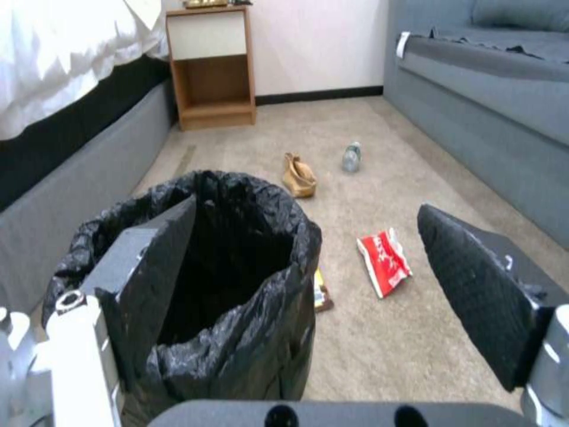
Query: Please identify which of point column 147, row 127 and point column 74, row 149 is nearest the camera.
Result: point column 74, row 149
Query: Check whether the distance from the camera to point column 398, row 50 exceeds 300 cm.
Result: nope
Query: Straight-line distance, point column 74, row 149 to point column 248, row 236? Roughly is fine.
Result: 68 cm
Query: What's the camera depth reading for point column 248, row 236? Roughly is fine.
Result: 43 cm
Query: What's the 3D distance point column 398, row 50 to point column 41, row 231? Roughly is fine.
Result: 158 cm
